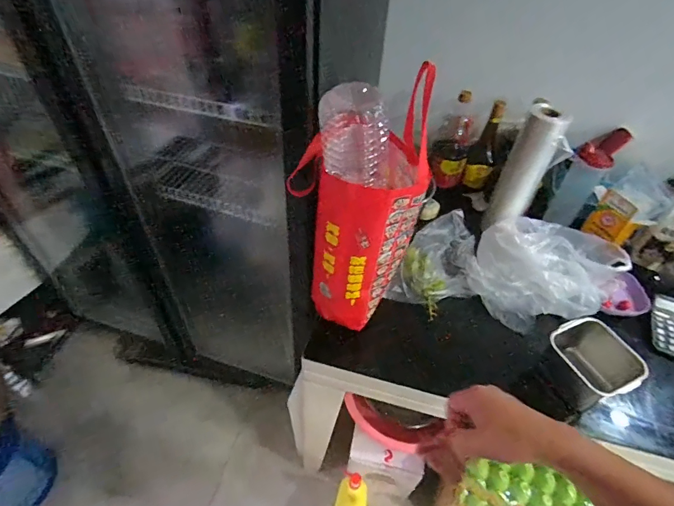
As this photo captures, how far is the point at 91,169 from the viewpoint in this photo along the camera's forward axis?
1257 mm

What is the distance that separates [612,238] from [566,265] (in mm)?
245

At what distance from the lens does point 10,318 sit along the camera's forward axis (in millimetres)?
1312

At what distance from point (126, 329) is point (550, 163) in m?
1.55

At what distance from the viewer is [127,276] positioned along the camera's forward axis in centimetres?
145.7

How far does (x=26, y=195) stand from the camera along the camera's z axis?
47.39 inches

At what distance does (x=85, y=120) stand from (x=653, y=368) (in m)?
1.62

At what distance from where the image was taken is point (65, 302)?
1449mm

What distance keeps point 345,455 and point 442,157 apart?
3.035 feet

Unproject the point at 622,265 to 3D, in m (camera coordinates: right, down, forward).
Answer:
(0.665, 0.028, 0.889)

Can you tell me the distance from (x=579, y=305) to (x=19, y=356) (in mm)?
1739

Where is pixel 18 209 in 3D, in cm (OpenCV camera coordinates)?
(-98.2, -13.4, 120.8)

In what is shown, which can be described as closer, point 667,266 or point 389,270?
point 389,270

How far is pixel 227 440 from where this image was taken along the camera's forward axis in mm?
1474

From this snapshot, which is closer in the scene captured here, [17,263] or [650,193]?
[650,193]

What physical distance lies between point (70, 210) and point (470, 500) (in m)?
1.45

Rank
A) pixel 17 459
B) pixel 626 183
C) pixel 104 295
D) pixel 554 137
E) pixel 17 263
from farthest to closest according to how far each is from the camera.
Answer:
pixel 104 295 > pixel 17 263 > pixel 17 459 > pixel 626 183 > pixel 554 137

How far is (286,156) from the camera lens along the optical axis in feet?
3.25

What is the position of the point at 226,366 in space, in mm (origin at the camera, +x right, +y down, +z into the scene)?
(-412, 424, 1456)

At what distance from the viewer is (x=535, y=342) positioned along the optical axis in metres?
0.84

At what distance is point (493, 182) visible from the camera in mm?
1130

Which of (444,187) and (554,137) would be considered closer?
(554,137)

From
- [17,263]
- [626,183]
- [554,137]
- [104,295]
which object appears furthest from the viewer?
[104,295]
